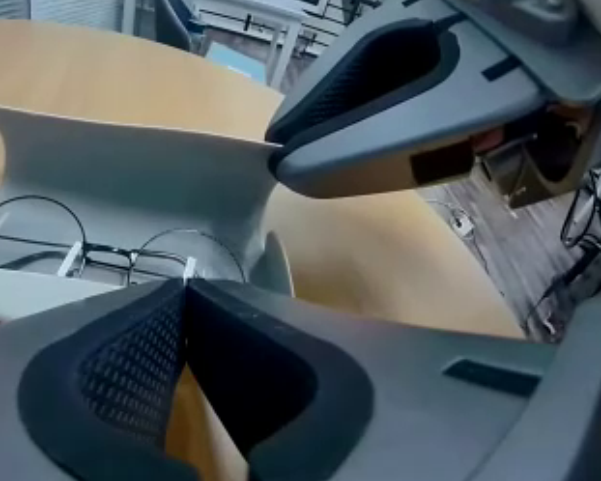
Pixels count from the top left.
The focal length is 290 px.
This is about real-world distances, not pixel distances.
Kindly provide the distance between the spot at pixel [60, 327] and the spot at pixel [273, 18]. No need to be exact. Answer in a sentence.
The spot at pixel [60, 327] and the spot at pixel [273, 18] are 162 cm apart.
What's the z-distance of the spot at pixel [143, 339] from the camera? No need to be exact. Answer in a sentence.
The spot at pixel [143, 339] lies at roughly 8 cm from the camera.
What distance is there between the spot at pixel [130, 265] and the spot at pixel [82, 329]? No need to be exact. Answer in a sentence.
In the real scene, the spot at pixel [130, 265] and the spot at pixel [82, 329] are separated by 8 cm, point to point.
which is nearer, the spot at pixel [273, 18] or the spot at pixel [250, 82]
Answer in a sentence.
Of the spot at pixel [273, 18] and the spot at pixel [250, 82], nearest the camera position is the spot at pixel [250, 82].
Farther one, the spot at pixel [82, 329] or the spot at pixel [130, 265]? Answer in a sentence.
Depth comparison of the spot at pixel [82, 329] and the spot at pixel [130, 265]: the farther is the spot at pixel [130, 265].
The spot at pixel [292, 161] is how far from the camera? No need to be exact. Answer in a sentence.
The estimated depth of the spot at pixel [292, 161] from the camera is 12 cm.
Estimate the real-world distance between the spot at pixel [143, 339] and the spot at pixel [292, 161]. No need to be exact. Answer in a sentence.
The vector from the spot at pixel [143, 339] to the spot at pixel [292, 161] has a length of 9 cm.
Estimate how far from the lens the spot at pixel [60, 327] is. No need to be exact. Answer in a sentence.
From the lens, the spot at pixel [60, 327] is about 6 cm away.
